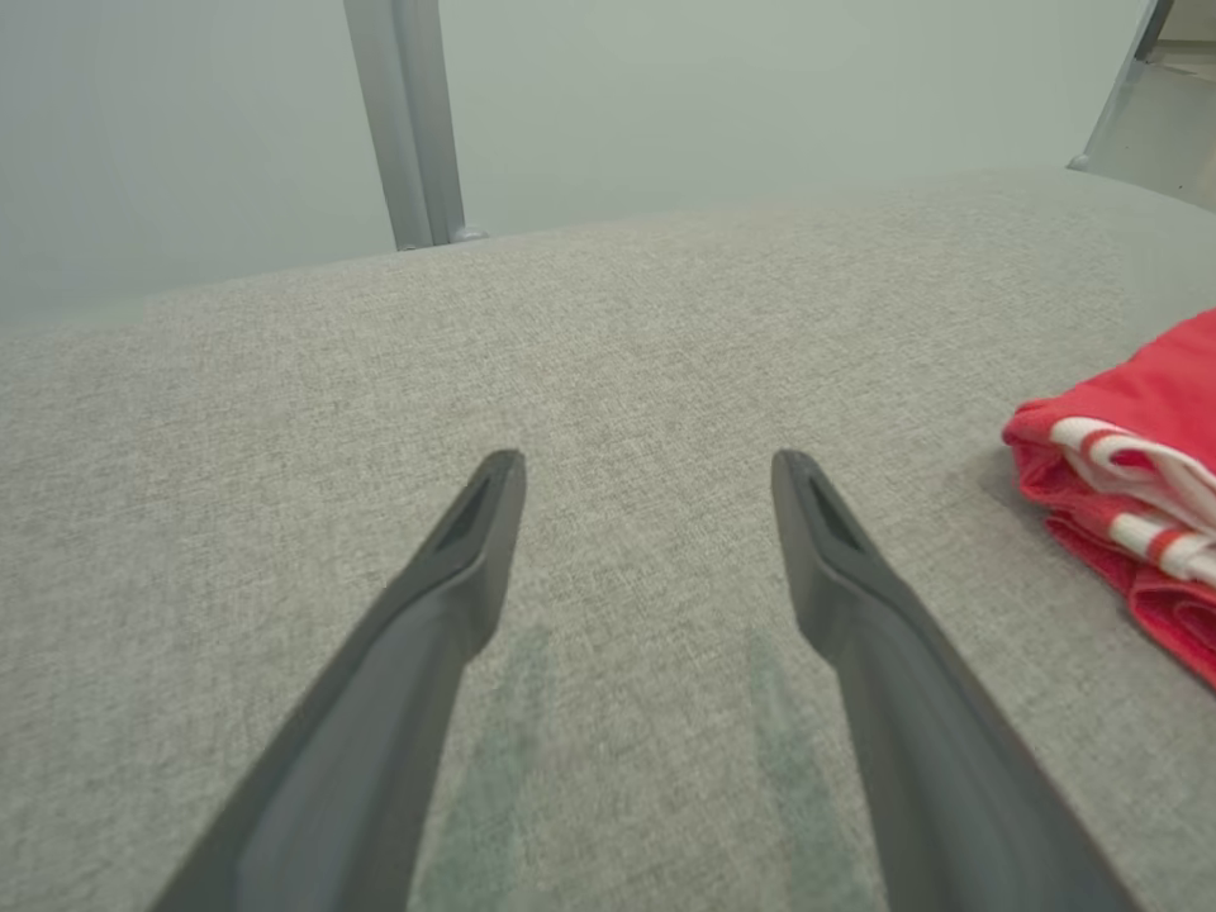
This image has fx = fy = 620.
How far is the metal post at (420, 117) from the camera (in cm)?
49.9
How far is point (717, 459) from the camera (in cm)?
16.5
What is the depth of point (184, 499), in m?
0.146
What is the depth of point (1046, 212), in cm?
34.0
